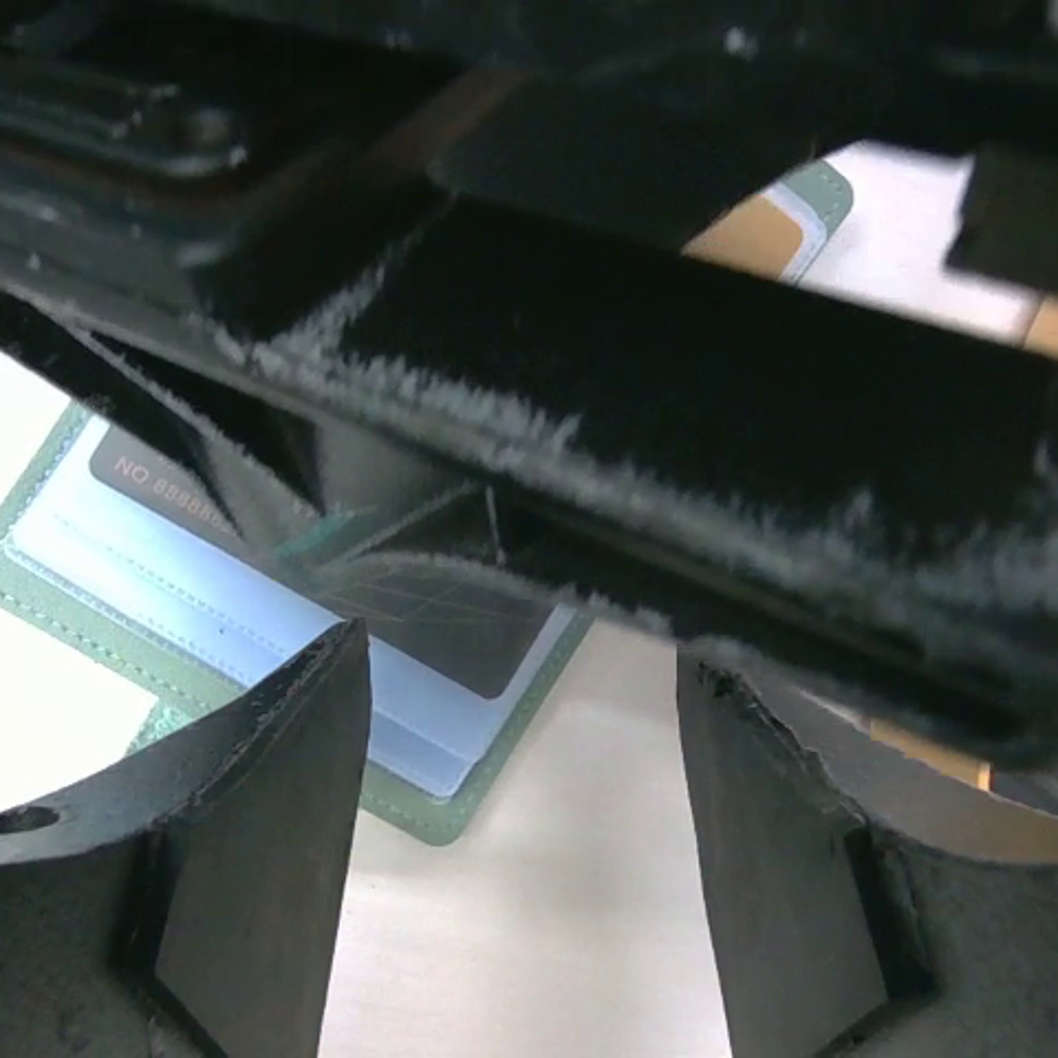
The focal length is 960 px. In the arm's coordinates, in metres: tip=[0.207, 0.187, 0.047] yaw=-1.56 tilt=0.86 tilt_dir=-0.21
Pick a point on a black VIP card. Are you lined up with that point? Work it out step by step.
Black VIP card: pixel (461, 627)
Going straight down, the gripper lands at: (470, 605)
Gap right in the image ~ -0.003 m
Gap up in the image ~ -0.003 m
Image right, in the arm's axes = (cos(yaw), sin(yaw)) = (cos(-1.56), sin(-1.56)) = (0.011, -1.000)
Image up, in the arm's axes = (-sin(yaw), cos(yaw)) = (1.000, 0.011)
Move = gap right * image right + gap up * image up = -0.003 * (0.011, -1.000) + (-0.003) * (1.000, 0.011) = (-0.003, 0.003) m
Target = tip + move = (0.207, 0.187) + (-0.003, 0.003) = (0.204, 0.190) m
Distance to move = sqrt((-0.003)**2 + 0.003**2) = 0.004 m
Lined up (within 0.02 m)? 0.004 < 0.02, so yes
